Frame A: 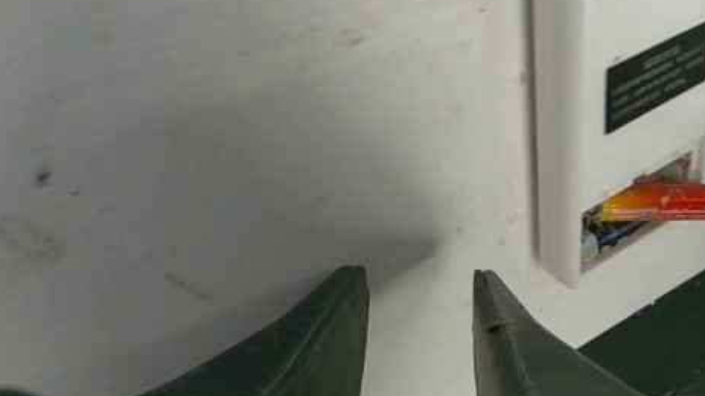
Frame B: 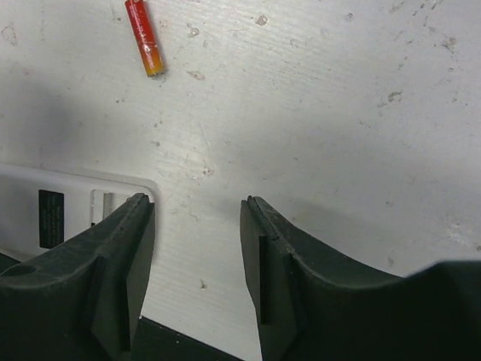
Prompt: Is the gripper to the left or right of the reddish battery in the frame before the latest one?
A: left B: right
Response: A: left

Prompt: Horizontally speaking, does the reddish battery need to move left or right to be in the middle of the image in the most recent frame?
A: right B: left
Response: A: right

